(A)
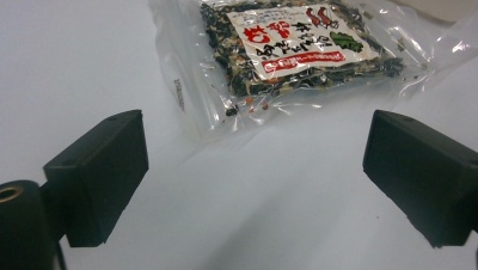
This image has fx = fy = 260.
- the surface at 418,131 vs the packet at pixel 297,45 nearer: the surface at 418,131
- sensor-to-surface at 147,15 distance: 27.4 centimetres
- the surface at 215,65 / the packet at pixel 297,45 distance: 7.9 centimetres
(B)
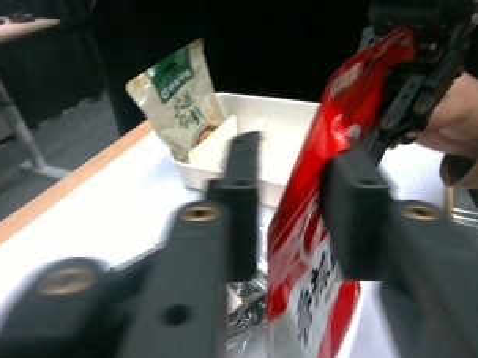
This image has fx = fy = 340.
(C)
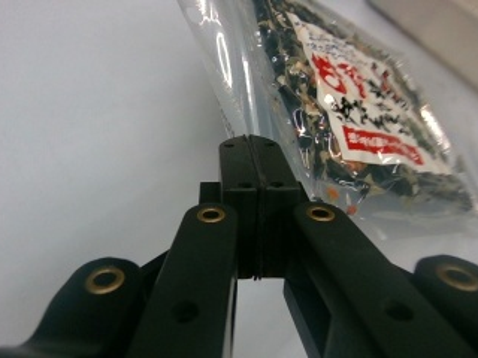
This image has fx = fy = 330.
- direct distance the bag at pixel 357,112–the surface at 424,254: 10.7 centimetres
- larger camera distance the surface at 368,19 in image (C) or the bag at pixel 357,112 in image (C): the surface at 368,19 in image (C)
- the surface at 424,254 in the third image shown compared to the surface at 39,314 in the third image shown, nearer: the surface at 39,314 in the third image shown
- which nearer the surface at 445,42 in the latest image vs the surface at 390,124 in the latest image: the surface at 390,124 in the latest image
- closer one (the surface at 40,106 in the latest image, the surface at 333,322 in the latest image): the surface at 333,322 in the latest image
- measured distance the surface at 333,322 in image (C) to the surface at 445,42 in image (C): 35.0 centimetres
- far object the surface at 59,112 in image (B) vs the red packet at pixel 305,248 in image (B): the surface at 59,112 in image (B)
